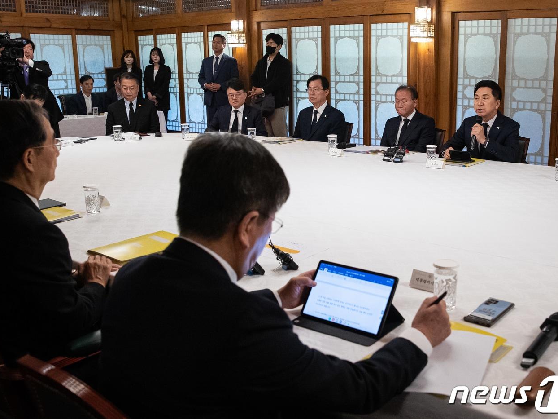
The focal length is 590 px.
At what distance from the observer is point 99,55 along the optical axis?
992cm

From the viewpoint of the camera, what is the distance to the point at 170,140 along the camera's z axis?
5557 millimetres

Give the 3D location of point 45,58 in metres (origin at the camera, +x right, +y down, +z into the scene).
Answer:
(-3.69, -2.39, 9.29)

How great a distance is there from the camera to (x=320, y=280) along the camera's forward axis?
5.40 feet

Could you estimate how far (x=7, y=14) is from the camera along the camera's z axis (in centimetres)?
879

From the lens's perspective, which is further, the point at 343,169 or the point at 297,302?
the point at 343,169

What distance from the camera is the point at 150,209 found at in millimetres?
2922

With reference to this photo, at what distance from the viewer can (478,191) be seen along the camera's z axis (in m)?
3.25

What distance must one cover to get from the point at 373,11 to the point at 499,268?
561 centimetres

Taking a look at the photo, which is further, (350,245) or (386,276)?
(350,245)

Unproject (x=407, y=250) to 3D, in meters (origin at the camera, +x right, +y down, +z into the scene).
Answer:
(0.49, 0.16, 2.28)

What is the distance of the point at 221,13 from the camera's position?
8546 mm

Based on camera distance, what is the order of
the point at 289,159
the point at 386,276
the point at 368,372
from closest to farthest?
the point at 368,372
the point at 386,276
the point at 289,159

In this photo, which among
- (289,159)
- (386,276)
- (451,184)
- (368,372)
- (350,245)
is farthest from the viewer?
(289,159)

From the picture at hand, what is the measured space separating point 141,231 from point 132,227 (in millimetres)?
85

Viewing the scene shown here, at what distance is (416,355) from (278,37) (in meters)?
6.82

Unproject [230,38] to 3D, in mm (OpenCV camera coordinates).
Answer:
(-665, -2335, 8073)

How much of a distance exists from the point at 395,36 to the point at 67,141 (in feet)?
13.1

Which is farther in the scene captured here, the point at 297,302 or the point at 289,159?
the point at 289,159

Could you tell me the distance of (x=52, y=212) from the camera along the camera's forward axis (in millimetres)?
2869

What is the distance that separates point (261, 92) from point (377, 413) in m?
6.60

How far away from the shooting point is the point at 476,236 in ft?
8.04

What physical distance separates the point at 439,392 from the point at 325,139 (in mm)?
4464
